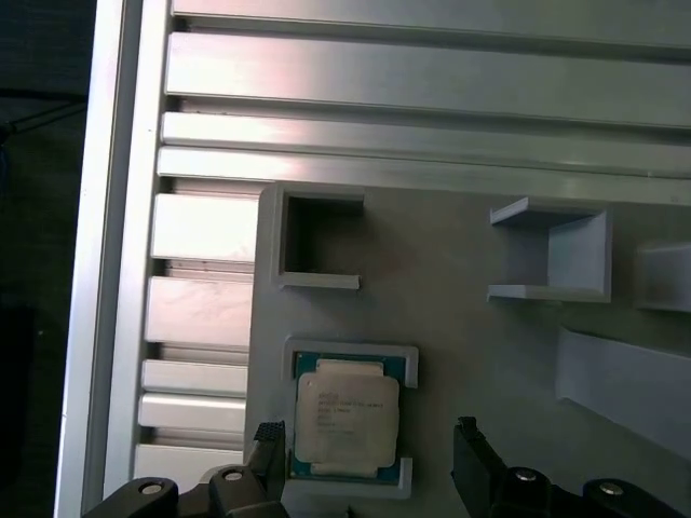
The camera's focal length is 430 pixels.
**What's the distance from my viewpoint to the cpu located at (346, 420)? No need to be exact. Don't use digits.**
eighteen centimetres

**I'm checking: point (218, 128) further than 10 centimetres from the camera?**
yes

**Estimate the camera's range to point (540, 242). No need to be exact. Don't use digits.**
twenty centimetres

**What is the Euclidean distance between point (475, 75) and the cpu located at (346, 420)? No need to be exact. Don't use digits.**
seventeen centimetres

